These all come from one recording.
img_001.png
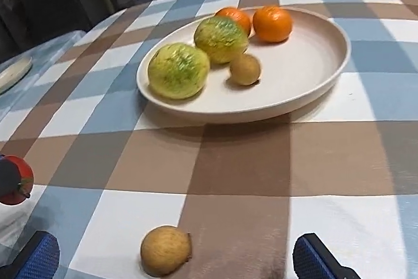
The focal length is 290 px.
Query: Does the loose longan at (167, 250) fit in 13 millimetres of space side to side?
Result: No.
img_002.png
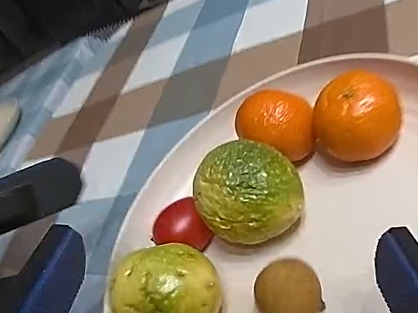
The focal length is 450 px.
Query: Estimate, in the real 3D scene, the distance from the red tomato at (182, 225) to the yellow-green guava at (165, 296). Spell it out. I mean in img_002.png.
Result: Fifty-five millimetres.
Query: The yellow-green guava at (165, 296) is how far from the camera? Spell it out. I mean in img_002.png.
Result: One hundred sixty-nine millimetres.
